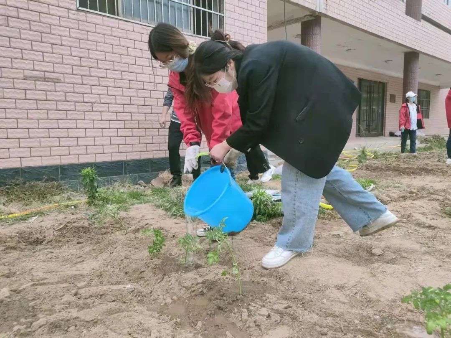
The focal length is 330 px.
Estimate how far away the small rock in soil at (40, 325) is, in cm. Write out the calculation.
Opposite edges: (31, 328), (47, 319)
True size ≈ 7.6 cm
Apparent size = √((47 - 31)² + (328 - 319)²) = 18 px
Distance = focal length × true size / apparent size = 330 × 7.6 / 18 = 139.3 cm
